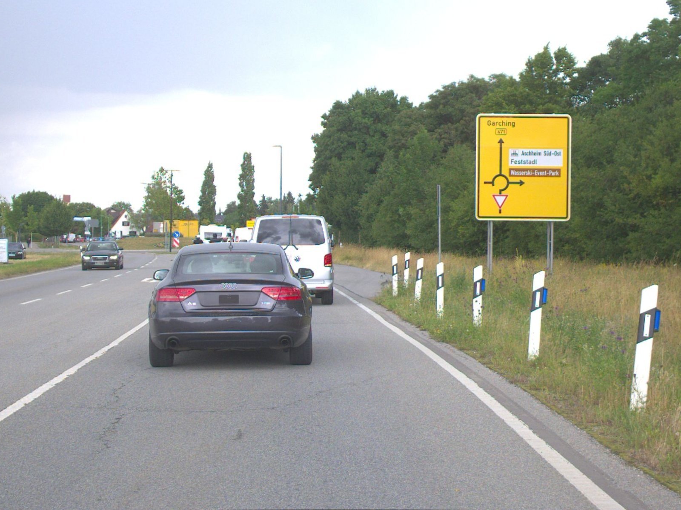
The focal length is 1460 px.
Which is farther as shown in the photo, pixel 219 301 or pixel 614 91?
pixel 614 91

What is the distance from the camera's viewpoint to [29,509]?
26.1 feet

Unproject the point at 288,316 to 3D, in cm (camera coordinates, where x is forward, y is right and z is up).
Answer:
(1548, -55, -65)

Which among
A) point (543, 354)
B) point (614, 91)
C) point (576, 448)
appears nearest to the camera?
point (576, 448)

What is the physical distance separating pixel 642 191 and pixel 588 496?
142ft

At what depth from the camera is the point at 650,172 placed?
4845cm

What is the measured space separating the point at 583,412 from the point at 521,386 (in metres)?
2.30

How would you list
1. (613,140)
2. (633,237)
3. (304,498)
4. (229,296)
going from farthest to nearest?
1. (613,140)
2. (633,237)
3. (229,296)
4. (304,498)

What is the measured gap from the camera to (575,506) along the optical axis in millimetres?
8176

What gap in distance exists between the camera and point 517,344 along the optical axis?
19251 millimetres

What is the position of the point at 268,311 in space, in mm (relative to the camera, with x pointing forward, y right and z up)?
(15481, -762, -594)

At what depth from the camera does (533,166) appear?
40355 mm

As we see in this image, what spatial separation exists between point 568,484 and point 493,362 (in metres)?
8.09

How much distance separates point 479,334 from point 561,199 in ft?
67.2

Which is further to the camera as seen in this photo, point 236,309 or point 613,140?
point 613,140

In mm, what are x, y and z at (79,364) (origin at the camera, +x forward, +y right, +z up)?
(16845, -3020, -1263)

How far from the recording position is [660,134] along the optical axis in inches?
2017

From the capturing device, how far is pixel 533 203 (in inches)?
1591

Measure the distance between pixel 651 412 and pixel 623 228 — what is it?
131 feet

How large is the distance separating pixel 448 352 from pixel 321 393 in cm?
471

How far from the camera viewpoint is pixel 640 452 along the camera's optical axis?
32.4 ft

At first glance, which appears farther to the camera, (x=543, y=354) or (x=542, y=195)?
(x=542, y=195)

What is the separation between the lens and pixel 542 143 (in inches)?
1590
